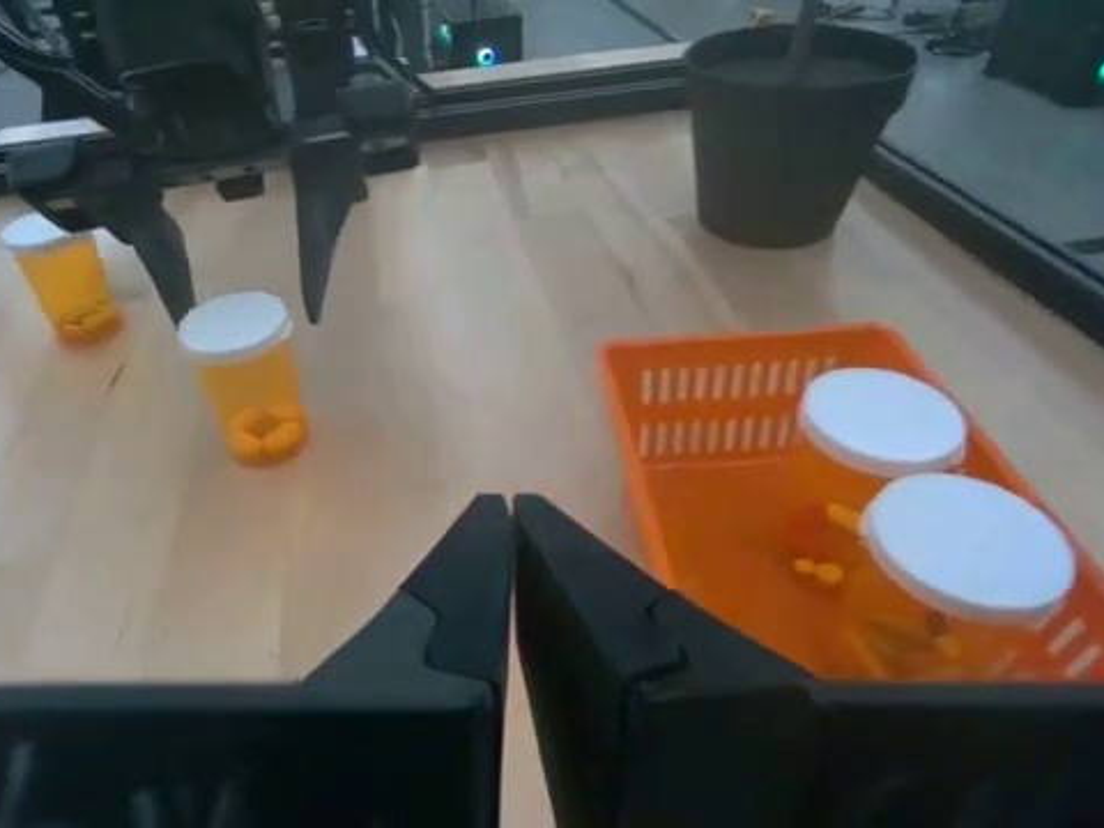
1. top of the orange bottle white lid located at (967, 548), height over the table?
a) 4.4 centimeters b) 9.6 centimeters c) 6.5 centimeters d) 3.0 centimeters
c)
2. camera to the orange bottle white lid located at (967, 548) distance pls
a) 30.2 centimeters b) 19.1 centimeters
b)
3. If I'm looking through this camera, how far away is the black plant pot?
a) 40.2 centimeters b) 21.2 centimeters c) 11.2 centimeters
a)
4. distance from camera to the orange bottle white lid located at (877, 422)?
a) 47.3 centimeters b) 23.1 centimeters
b)
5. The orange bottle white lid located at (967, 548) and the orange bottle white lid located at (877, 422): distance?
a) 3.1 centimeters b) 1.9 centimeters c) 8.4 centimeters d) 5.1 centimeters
d)
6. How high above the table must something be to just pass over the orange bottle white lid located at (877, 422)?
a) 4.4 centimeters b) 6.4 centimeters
b)
